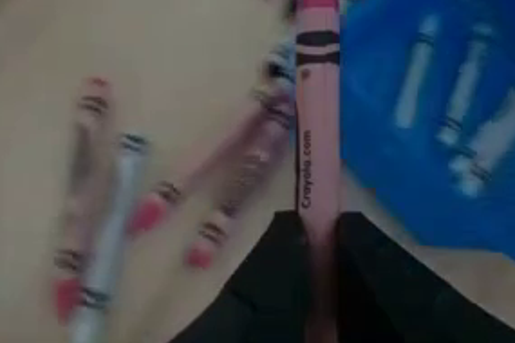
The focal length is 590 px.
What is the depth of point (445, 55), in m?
0.308
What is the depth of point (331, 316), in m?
0.094
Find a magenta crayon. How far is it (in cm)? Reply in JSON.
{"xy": [318, 18], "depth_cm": 10.4}
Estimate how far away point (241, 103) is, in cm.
25.9
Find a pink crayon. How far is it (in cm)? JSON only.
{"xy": [93, 107], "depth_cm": 23.3}
